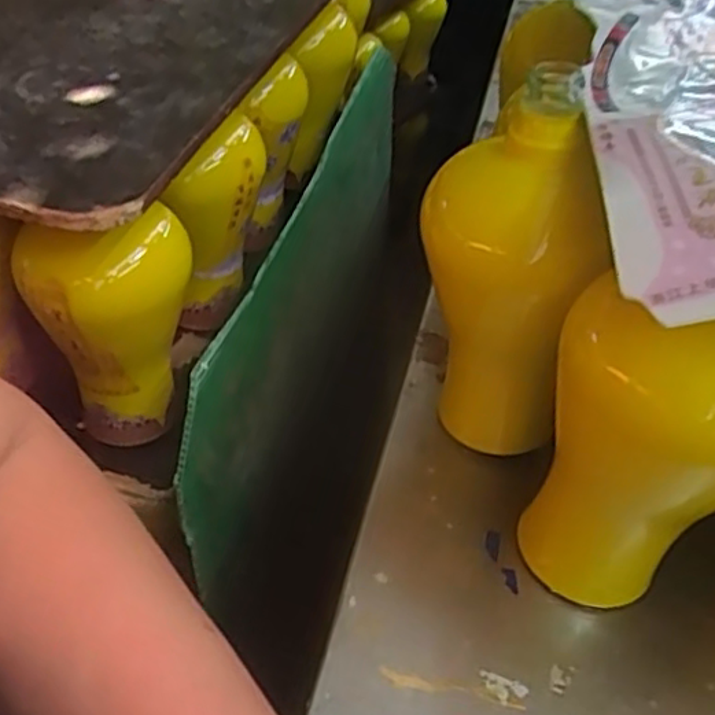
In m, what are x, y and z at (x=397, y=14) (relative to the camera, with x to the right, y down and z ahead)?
(0.053, -0.477, 1.124)

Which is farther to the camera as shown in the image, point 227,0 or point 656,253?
point 227,0

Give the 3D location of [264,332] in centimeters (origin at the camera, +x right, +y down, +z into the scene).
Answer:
(-6.9, -1.8, 57.3)

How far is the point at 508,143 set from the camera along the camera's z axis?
37.6cm

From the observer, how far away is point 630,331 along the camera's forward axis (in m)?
0.334

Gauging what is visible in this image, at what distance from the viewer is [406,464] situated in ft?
1.522

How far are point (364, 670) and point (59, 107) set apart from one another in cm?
34.4

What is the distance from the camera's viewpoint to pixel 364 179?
2.617ft

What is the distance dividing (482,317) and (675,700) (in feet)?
0.660

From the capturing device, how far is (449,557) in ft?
1.379

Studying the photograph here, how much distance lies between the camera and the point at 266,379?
0.596 meters

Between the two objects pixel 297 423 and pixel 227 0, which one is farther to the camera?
pixel 297 423

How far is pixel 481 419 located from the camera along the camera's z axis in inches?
18.00

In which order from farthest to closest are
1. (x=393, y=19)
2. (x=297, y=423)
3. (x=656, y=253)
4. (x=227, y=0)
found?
(x=393, y=19) → (x=297, y=423) → (x=227, y=0) → (x=656, y=253)

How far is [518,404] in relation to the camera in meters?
0.438

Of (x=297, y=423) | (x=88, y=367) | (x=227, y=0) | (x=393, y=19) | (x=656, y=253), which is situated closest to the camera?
(x=656, y=253)

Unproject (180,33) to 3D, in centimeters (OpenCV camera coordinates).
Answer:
(-11.7, -21.3, 51.6)

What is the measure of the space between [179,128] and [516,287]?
0.203 meters

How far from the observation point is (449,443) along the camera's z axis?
1.587 ft

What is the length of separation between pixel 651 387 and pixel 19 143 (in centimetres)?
33.3

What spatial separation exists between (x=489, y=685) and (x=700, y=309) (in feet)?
0.656

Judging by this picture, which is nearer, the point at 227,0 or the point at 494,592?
the point at 494,592

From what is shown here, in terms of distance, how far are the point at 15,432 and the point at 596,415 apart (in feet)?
0.809
